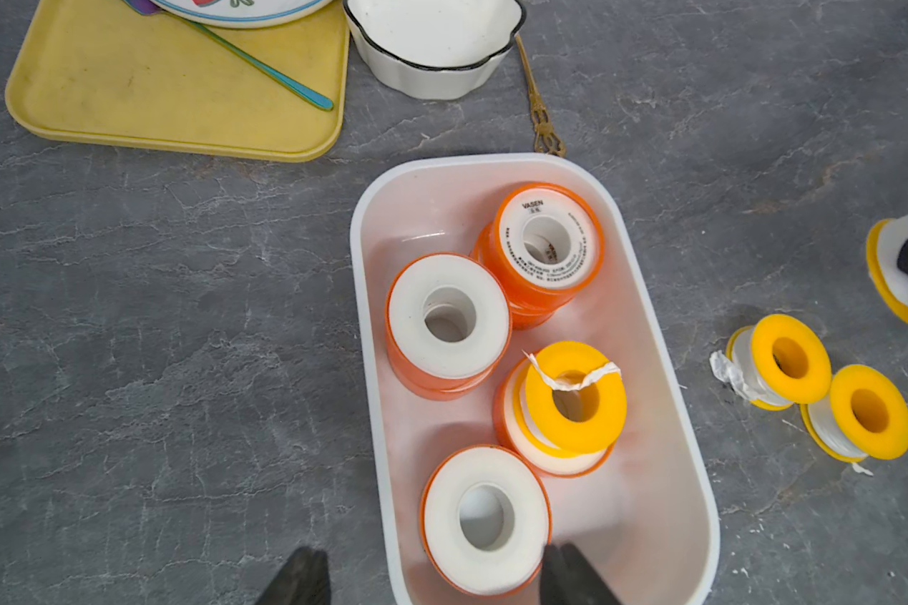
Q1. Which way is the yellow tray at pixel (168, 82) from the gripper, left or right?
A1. left

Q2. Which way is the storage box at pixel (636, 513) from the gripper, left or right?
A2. right

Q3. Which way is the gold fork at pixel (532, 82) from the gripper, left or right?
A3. right

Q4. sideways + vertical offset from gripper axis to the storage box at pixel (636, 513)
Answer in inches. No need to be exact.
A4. 5 right, 6 down

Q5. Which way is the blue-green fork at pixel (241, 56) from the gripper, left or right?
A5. left

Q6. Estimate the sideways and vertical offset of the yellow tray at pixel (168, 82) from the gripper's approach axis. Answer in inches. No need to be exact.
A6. 8 left, 2 up

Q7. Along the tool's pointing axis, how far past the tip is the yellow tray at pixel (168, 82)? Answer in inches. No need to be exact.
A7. 13

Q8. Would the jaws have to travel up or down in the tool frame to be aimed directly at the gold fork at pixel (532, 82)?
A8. up

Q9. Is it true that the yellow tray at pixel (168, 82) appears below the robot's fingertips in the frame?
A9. no

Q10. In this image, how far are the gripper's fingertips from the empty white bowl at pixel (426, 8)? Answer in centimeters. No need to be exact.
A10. 41

